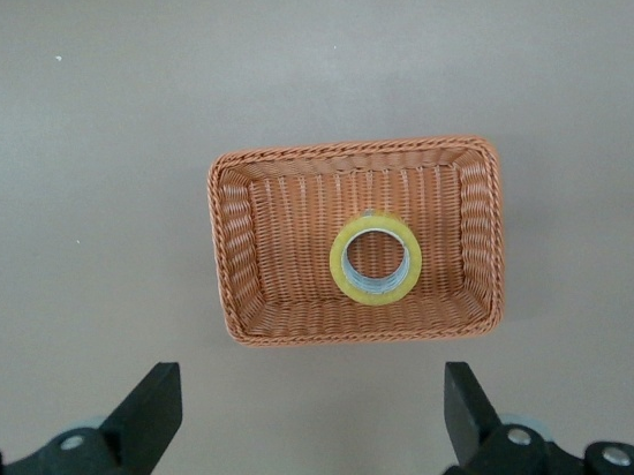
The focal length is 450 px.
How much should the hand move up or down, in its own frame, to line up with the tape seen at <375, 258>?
4.9 centimetres down
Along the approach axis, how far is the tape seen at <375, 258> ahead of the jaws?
42.7 centimetres
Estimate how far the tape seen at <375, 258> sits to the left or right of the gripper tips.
5.3 centimetres right
